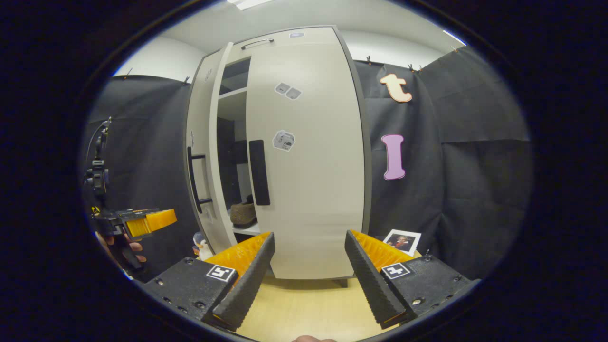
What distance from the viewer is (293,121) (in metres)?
0.299

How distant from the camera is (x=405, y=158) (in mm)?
763

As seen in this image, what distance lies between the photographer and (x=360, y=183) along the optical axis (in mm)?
309

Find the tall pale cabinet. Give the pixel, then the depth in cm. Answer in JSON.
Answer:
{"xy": [304, 156], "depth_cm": 31.0}

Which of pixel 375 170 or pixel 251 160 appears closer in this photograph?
pixel 251 160

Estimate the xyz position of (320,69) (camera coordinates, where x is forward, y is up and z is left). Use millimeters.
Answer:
(272, 278, -33)

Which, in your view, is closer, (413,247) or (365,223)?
(365,223)

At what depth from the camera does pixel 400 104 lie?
2.318ft

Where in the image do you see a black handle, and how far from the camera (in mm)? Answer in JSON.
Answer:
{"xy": [259, 172], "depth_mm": 314}

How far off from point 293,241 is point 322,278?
0.197m

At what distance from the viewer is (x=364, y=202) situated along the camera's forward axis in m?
0.314

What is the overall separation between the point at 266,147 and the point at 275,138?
1.12 inches

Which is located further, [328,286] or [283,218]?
[328,286]

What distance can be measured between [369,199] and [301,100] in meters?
0.284

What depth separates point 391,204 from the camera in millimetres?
839

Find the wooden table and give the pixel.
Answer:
(304, 308)

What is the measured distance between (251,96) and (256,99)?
0.050 feet

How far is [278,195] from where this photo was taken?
1.077 ft

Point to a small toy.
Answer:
(201, 247)

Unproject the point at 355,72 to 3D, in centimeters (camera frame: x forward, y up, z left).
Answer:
(26.8, 27.6, -11.6)

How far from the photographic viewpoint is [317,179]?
1.037ft
